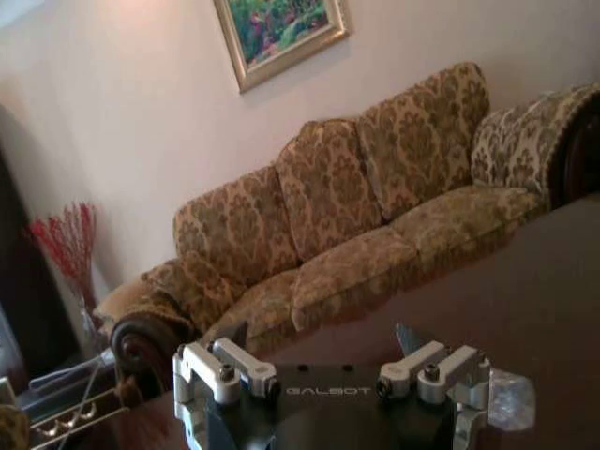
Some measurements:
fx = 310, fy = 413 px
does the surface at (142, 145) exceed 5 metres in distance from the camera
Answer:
No.
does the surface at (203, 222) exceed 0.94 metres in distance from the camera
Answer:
Yes.
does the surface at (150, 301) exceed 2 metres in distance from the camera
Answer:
No.
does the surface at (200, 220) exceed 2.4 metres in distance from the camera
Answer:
No.
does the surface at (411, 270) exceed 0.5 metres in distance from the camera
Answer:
Yes.
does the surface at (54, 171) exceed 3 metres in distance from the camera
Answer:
No.
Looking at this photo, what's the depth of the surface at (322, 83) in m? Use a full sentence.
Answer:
Looking through the camera, the surface at (322, 83) is about 2.0 metres away.
